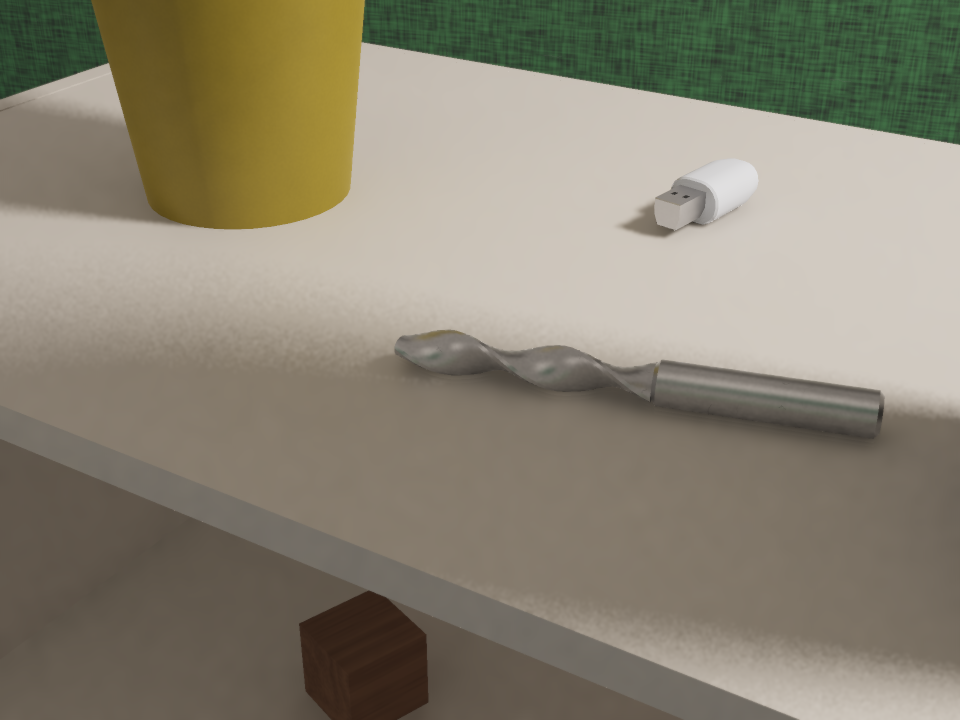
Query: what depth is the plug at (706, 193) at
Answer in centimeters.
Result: It's roughly 32.8 cm from the lens.
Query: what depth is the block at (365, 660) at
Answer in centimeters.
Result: It's roughly 43.2 cm from the lens.
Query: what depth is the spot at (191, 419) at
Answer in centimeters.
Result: It's roughly 25.0 cm from the lens.
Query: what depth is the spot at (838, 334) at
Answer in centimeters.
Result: It's roughly 28.0 cm from the lens.
